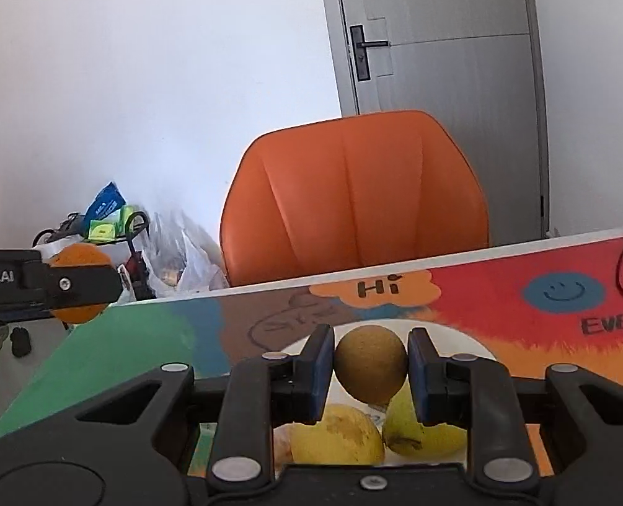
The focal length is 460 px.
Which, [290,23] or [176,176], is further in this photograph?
[176,176]

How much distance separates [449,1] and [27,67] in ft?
6.72

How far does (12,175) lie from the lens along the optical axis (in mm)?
2152

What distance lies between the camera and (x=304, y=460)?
0.853 feet

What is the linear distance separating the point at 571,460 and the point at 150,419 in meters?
0.07

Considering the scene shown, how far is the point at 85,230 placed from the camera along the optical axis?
203.7 cm

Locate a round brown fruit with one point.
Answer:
(370, 364)

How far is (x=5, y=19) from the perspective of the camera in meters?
1.80

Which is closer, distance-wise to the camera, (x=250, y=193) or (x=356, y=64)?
(x=250, y=193)

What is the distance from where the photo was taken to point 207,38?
1.79 meters

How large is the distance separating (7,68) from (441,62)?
7.149 ft

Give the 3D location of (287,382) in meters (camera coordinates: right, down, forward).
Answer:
(-0.006, 0.028, 0.099)

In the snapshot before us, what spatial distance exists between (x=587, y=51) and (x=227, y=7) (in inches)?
56.17

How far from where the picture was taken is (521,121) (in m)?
1.81

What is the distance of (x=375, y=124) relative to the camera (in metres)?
0.85

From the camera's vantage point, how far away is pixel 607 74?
1.15 meters

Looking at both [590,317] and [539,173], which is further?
[539,173]

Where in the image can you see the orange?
[77,256]

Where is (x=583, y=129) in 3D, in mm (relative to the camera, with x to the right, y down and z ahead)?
(967, -440, 1408)
